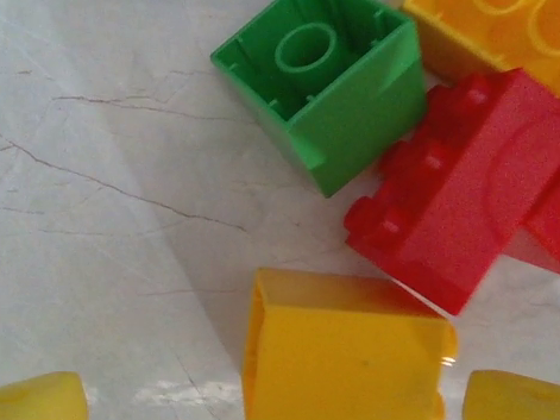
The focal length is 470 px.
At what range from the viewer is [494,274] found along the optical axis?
129mm

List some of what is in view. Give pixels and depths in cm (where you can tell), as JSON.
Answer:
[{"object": "yellow brick", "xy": [343, 380], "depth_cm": 9.3}, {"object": "green brick", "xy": [331, 81]}]

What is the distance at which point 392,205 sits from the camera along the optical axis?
99 millimetres

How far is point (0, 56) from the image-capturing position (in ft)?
0.35

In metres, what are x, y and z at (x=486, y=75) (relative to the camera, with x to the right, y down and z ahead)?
(0.043, -0.028, 0.099)

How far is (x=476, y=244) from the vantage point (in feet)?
0.31

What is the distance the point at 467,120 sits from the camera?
9.5 centimetres

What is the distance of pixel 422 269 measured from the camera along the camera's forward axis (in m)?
0.09

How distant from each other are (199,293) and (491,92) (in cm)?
8.2

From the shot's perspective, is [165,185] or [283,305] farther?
[165,185]

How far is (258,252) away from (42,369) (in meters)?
0.06

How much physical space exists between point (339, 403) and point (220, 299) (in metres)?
0.04

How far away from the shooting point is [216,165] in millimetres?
117

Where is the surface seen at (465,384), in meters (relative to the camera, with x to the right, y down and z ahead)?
(0.053, 0.050, 0.132)

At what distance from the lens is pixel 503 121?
9.2 centimetres

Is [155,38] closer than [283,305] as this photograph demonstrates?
No

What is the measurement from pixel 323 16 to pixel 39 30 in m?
0.07
